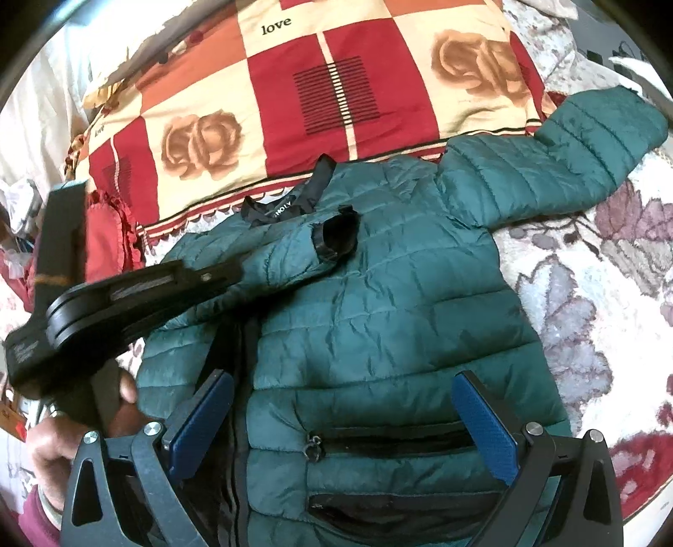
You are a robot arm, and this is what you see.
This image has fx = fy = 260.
How far from the camera would you say the spot at pixel <454, 442> is?
Answer:
11.2 cm or so.
How far from the camera would you say the spot at pixel <278, 158> is?
Answer:
36.9 cm or so.
How far from the camera would you say the spot at pixel <311, 192> is?
Answer:
35.7 cm or so.
